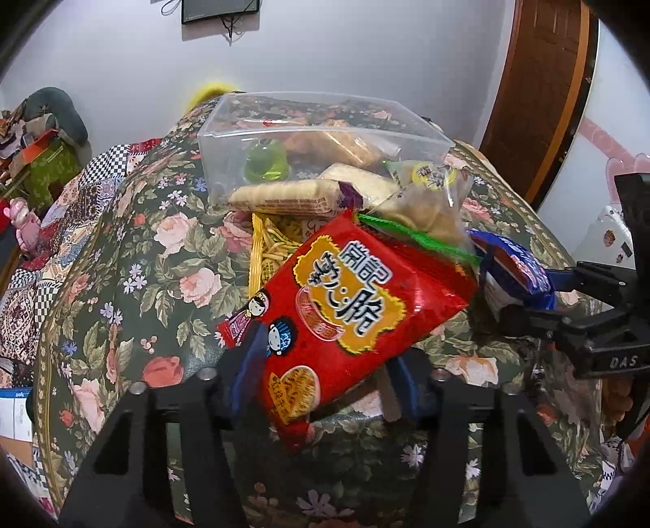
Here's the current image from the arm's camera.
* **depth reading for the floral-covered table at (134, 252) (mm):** 170
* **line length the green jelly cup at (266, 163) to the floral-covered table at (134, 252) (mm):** 143
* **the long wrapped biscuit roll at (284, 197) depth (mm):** 151
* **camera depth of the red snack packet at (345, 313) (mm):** 95
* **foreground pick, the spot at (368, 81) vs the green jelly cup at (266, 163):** green jelly cup at (266, 163)
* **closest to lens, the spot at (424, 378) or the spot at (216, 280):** spot at (424, 378)
